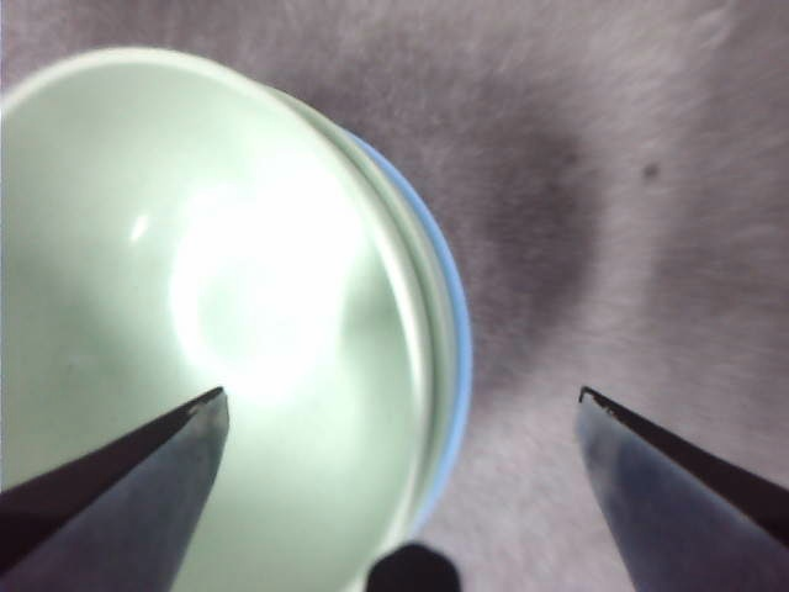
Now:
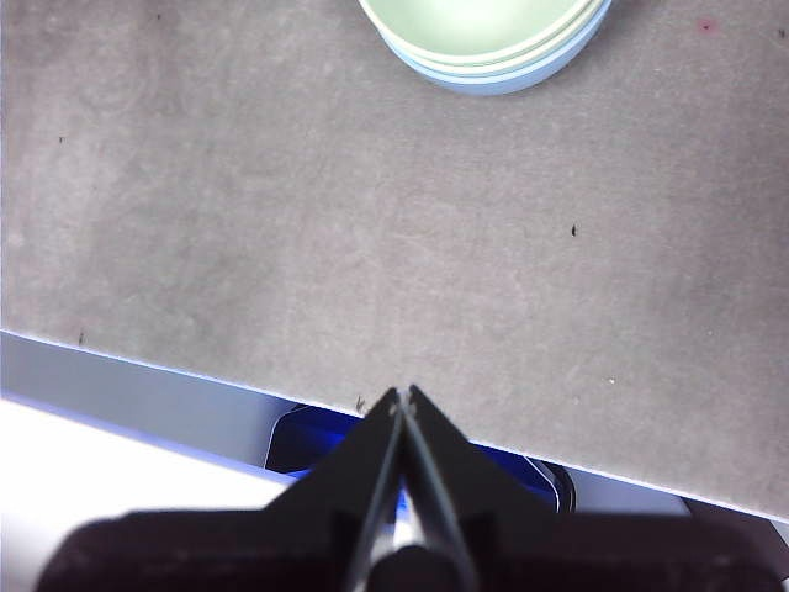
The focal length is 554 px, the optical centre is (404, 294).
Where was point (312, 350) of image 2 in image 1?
out of view
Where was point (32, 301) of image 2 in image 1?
out of view
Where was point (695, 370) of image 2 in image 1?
out of view
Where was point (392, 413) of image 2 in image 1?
on the gripper
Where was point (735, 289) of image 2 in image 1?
out of view
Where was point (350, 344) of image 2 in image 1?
out of view
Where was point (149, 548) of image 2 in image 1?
on the gripper
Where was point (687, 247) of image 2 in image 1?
out of view
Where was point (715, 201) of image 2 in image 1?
out of view
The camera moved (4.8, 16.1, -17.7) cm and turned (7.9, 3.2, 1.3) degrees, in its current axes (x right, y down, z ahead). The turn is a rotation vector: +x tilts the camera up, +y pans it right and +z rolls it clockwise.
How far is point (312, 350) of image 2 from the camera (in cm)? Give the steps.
In image 1: out of view, so can't triangulate
Depth ≈ 35.2 cm
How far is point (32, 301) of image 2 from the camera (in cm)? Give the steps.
In image 1: out of view, so can't triangulate
Depth ≈ 41.9 cm
